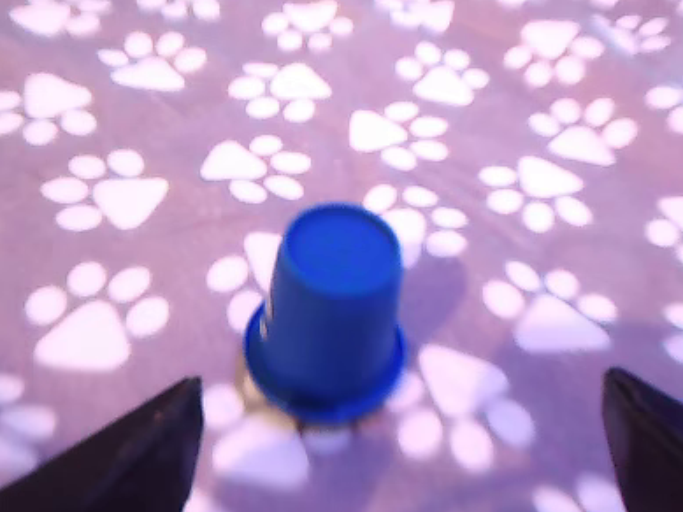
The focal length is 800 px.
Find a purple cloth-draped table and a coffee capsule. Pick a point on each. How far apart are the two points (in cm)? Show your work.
Purple cloth-draped table: at (11, 41), depth ~ 26.6 cm
Coffee capsule: at (323, 318), depth ~ 15.3 cm
Offset in the image plane ~ 13.3 cm
Depth offset = 26.6 - 15.3 = 11.3 cm
Total distance = sqrt(offset in the image plane**2 + depth offset**2) = sqrt(13.3**2 + 11.3**2) = 17.5 cm
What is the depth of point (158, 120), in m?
0.245
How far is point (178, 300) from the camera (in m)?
0.195
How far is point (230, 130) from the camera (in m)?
0.244
